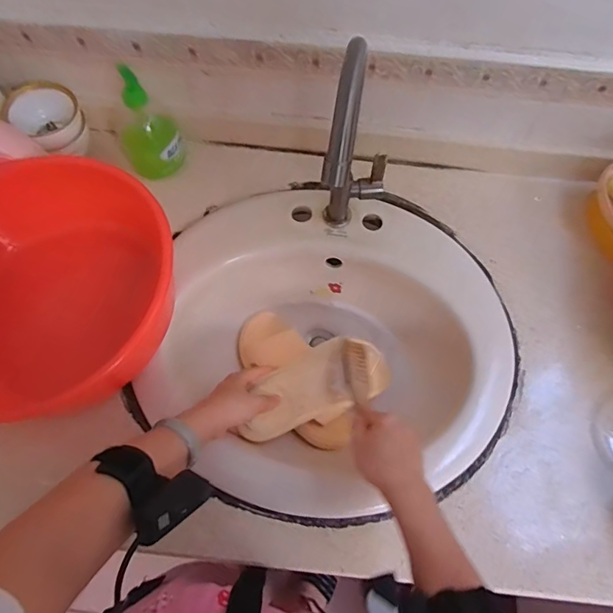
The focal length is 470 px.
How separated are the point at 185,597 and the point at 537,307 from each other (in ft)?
1.819

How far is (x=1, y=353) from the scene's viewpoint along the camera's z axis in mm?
651

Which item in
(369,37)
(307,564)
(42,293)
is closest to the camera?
(307,564)

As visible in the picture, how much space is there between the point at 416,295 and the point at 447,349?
8.9cm

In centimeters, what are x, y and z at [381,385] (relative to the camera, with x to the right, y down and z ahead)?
(10.8, 11.4, 67.6)

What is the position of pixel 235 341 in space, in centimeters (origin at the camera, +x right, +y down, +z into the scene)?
(-10.7, 5.3, 72.0)

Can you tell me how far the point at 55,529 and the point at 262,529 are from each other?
0.842ft

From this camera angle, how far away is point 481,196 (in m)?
0.727

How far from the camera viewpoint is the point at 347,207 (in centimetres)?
66.5

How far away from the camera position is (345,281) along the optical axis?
73.0cm

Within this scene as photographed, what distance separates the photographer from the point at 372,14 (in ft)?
1.910

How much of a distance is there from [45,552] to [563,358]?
60.9 centimetres

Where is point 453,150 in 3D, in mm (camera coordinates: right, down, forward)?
(224, -237, 716)

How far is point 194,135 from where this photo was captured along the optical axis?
74.4 cm

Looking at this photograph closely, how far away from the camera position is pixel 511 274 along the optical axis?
666 millimetres

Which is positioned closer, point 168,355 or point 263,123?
point 168,355

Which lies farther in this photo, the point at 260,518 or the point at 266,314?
the point at 266,314

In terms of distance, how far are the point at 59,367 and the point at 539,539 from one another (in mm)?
667

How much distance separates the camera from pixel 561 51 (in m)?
0.585

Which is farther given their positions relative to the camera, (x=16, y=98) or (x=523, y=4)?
(x=16, y=98)

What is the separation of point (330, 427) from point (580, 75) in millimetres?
561

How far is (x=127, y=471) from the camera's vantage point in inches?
16.13

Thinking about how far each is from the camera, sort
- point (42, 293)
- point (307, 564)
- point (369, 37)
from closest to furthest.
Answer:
point (307, 564) → point (369, 37) → point (42, 293)
